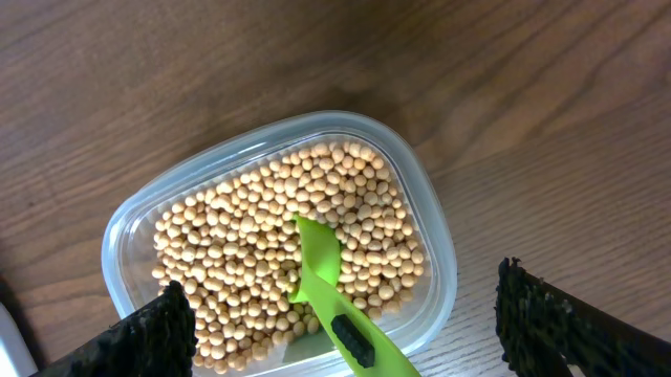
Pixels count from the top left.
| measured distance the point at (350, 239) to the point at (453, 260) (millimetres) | 53 |
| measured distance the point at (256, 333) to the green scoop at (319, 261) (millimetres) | 58 |
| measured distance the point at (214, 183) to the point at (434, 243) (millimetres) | 112 |
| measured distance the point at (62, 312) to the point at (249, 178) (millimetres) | 209 |
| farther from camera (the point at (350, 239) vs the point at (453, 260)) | point at (350, 239) |
